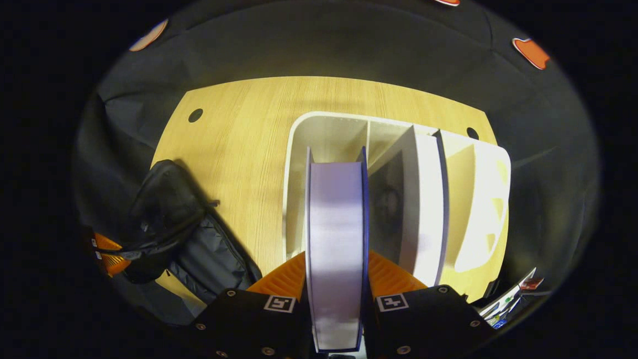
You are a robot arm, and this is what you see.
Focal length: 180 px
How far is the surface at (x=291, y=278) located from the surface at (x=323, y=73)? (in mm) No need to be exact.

503 millimetres.

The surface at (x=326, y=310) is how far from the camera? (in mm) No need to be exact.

84 millimetres.

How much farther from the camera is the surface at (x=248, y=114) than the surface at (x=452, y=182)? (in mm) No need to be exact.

178 millimetres.

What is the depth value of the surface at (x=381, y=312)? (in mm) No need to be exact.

52 millimetres.

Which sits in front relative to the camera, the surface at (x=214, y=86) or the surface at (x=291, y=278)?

The surface at (x=291, y=278).

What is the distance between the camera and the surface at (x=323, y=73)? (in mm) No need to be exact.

406 millimetres.

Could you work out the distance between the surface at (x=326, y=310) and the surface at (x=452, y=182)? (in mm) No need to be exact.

265 millimetres.

